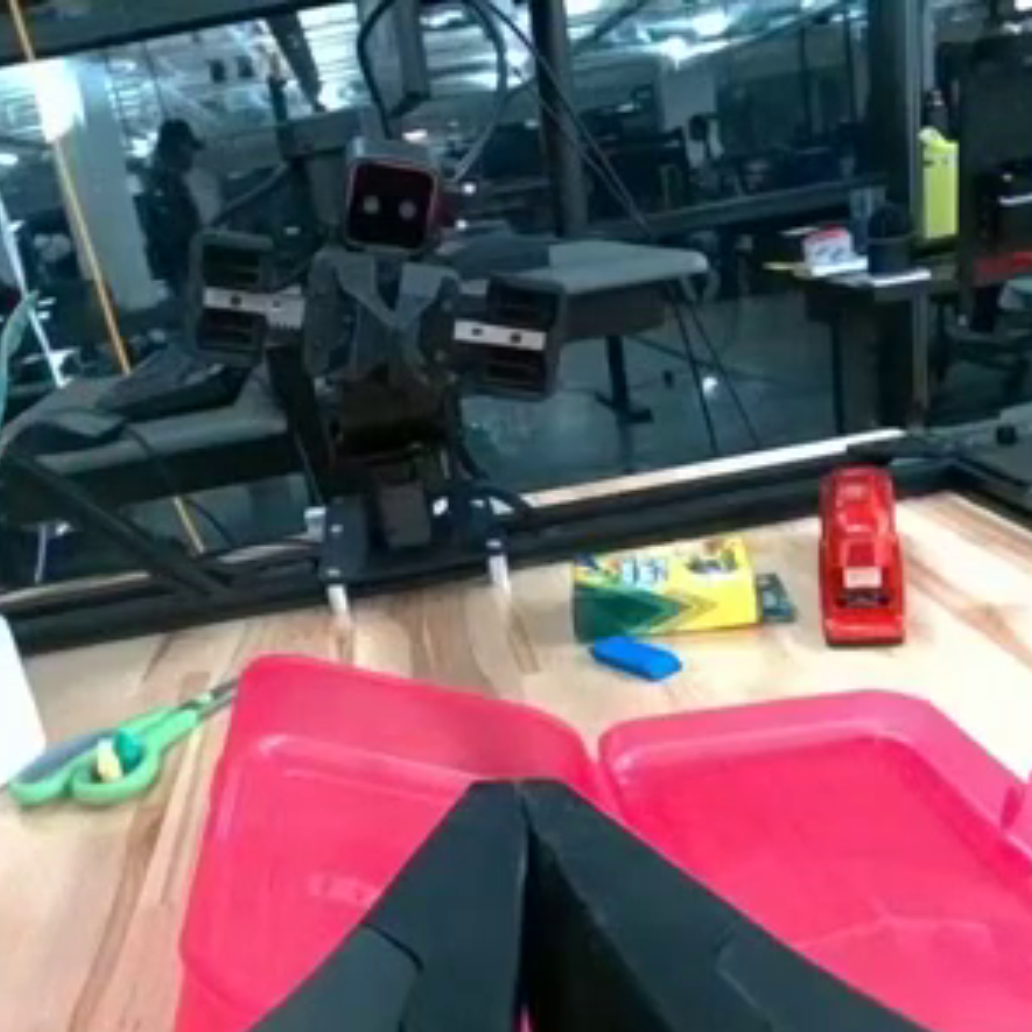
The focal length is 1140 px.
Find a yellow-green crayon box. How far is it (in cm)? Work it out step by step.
Location: (673, 589)
Edges: (575, 599), (752, 579)
Span in pixels = sqrt((752 - 575)**2 + (599 - 579)**2) = 178 px
True span ~ 9.5 cm
Depth = focal length * true span / span in pixels = 1140 * 9.5 / 178 = 60.8 cm
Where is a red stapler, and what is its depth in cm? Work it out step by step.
Location: (862, 554)
Edges: (818, 559), (902, 554)
Span in pixels = sqrt((902 - 818)**2 + (559 - 554)**2) = 84 px
True span ~ 4.2 cm
Depth = focal length * true span / span in pixels = 1140 * 4.2 / 84 = 57.0 cm
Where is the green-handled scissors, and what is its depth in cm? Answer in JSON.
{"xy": [61, 774], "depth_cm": 54.9}
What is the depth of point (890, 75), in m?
3.41
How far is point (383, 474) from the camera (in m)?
0.74
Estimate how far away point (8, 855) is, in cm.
50.6
